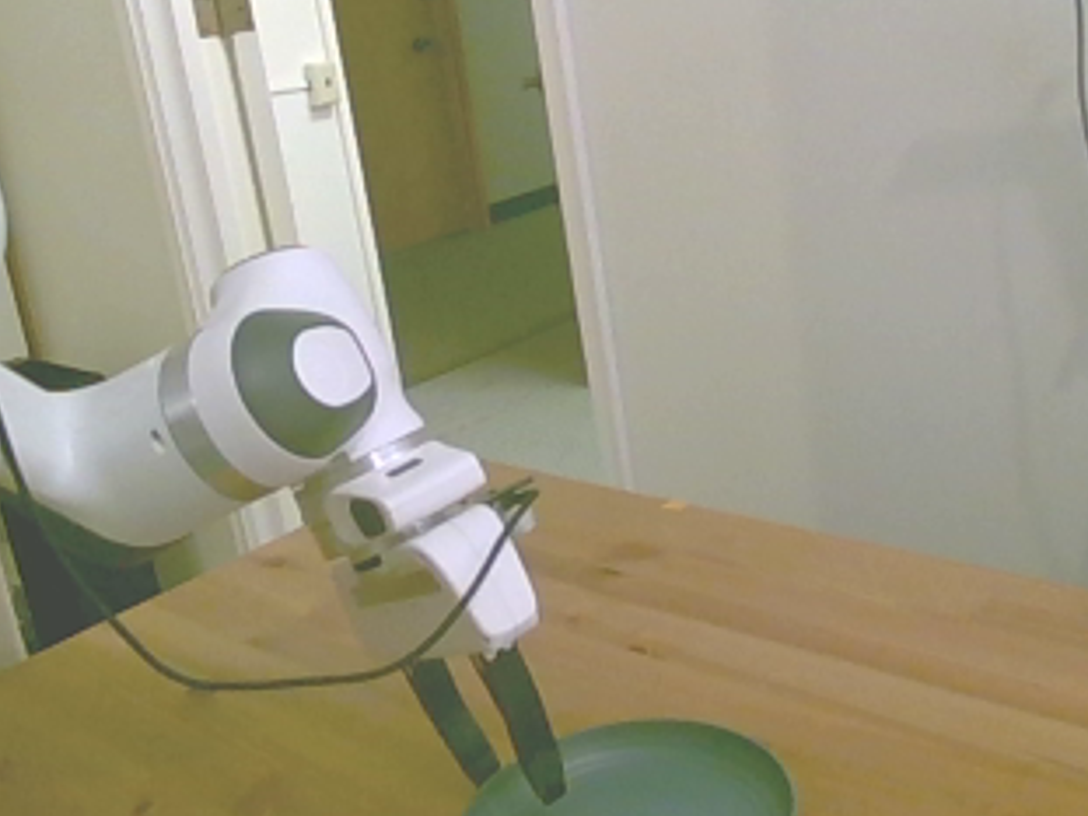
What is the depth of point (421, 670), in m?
0.856
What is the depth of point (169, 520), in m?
0.726
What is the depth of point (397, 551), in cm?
76.6
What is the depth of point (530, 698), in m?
0.786
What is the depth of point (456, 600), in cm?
75.2
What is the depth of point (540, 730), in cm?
78.8
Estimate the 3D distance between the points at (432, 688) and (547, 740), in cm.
10.2
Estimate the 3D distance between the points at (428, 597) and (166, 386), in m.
0.188
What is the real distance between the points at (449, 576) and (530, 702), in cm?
10.1
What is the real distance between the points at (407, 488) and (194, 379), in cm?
12.7
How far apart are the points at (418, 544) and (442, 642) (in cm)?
7.8
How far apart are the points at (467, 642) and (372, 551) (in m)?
0.082
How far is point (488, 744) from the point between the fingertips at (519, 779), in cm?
4.5
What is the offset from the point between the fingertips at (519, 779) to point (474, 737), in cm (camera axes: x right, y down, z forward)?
-3.2, -1.5, 3.4
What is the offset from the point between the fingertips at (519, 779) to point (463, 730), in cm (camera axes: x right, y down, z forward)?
-3.8, -2.0, 3.1
